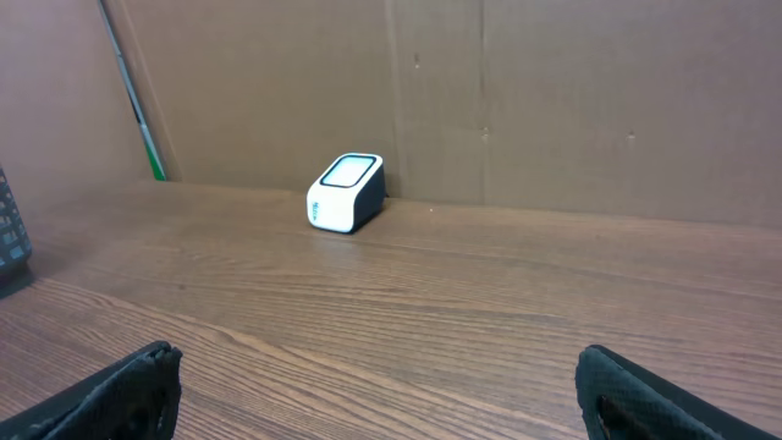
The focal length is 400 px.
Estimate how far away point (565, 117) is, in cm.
54.5
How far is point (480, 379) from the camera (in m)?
0.325
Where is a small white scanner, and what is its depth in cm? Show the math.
Location: (346, 194)
Edge pixels: (308, 193), (385, 193)
Size in the image = 385 - 308 = 77 px
Real size ≈ 12.3 cm
Distance = focal length * real size / size in the image = 400 * 12.3 / 77 = 63.9 cm
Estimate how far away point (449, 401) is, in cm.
31.0
